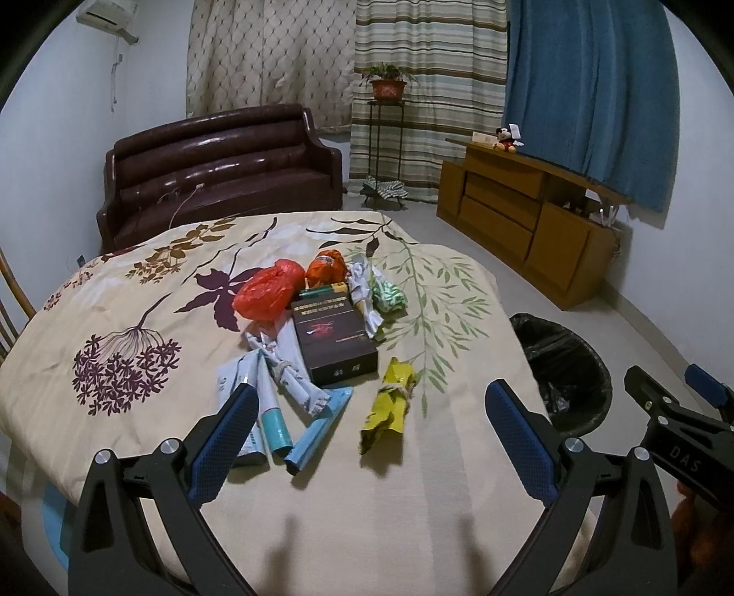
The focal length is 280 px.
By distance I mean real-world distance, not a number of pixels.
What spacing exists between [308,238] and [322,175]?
1.809m

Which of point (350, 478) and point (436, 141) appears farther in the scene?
point (436, 141)

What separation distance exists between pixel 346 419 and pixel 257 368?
80 mm

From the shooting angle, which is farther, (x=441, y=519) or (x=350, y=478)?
(x=350, y=478)

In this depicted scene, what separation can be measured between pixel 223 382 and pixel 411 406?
15.0 centimetres

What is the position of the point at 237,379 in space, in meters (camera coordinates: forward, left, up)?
(0.194, 0.103, -0.055)

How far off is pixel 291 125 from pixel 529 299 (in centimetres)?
236.0

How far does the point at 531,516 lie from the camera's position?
12.5 centimetres

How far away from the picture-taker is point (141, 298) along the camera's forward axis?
29.1 centimetres

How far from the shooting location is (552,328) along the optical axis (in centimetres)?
43.9

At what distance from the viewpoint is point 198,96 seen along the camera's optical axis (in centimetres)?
161.2

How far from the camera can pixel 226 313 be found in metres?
0.276

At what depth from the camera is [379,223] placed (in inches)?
20.86

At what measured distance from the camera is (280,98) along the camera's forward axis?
195.5 centimetres

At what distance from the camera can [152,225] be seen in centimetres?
133.0

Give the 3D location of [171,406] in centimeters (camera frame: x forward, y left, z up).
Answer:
(18.0, 16.6, -8.2)

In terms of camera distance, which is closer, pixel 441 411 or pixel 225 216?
pixel 441 411

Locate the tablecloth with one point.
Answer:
(114, 297)
